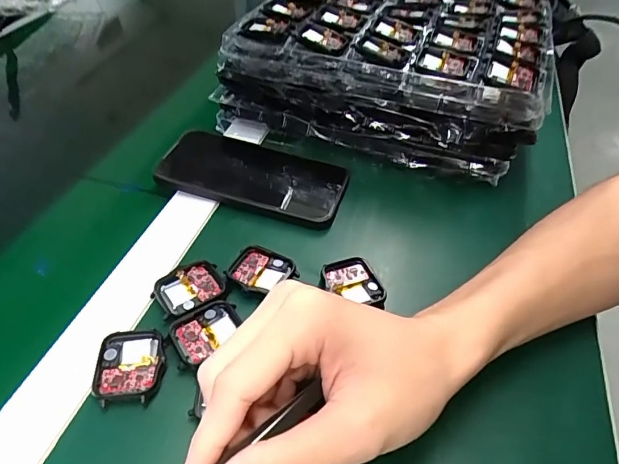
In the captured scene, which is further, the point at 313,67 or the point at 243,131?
the point at 243,131

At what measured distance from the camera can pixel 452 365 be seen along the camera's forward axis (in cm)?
22.3

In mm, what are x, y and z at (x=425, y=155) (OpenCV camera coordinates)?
(103, -68, 405)

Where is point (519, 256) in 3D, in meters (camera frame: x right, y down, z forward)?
(0.132, 0.015, 0.287)

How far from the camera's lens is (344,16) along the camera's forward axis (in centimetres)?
45.4

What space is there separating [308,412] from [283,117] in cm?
29.3

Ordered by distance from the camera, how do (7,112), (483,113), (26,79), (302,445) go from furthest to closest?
(26,79)
(7,112)
(483,113)
(302,445)

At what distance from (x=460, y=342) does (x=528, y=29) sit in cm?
33.8

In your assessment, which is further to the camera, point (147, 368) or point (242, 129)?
point (242, 129)

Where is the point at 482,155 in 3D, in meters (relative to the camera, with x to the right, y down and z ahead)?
(0.146, -0.065, 0.383)

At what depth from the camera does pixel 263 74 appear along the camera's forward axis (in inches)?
16.66

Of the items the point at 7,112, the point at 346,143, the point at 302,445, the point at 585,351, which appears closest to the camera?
the point at 302,445

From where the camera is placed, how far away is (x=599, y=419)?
0.886 feet

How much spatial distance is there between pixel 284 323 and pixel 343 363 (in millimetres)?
32

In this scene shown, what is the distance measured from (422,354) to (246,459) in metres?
0.093

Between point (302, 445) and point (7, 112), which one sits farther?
point (7, 112)

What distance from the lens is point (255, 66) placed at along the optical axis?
42.0 centimetres

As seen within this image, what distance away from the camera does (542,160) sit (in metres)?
0.429

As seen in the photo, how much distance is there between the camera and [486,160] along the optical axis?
1.274 feet

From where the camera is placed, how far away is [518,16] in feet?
1.498

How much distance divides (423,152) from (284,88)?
13.9 centimetres

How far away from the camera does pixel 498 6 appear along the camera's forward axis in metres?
0.471

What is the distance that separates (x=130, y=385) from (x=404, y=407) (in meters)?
0.161
